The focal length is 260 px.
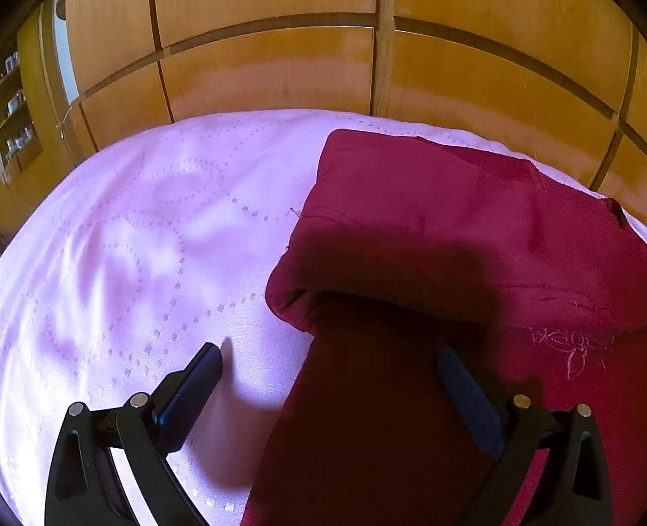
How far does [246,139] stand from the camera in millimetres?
255

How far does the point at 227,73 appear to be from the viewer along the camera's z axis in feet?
1.046

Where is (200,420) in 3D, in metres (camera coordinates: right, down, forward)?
(-0.054, 0.068, 0.091)

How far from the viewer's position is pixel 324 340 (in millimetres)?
107

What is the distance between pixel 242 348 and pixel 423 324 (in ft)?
0.273

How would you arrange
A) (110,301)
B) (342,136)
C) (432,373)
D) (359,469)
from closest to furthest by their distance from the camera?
(359,469) < (432,373) < (110,301) < (342,136)

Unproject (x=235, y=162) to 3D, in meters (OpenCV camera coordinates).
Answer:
(-0.084, -0.096, 0.228)

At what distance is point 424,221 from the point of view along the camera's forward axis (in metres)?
0.140

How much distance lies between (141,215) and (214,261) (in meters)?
0.102

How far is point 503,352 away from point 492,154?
186 millimetres

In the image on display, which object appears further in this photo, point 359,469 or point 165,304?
point 165,304

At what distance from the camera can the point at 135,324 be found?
0.118 m

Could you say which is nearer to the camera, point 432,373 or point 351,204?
point 432,373

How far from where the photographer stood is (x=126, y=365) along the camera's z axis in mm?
102

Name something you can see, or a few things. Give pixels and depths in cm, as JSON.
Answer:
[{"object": "dark red garment", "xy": [435, 252], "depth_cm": 12.1}, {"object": "pink bedspread", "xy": [137, 244], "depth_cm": 16.0}]

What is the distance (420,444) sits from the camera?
0.077m

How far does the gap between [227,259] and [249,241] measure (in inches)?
0.71

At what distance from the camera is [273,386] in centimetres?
10.2
